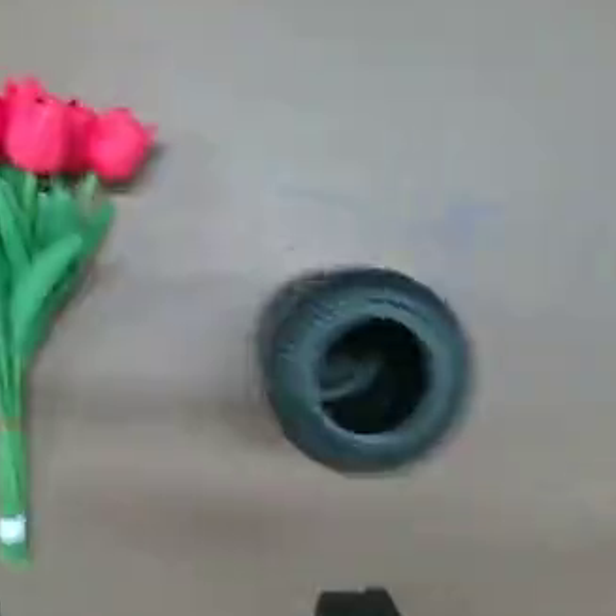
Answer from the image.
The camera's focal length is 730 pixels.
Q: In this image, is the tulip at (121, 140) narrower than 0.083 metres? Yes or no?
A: Yes
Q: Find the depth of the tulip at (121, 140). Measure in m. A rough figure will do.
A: 0.44 metres
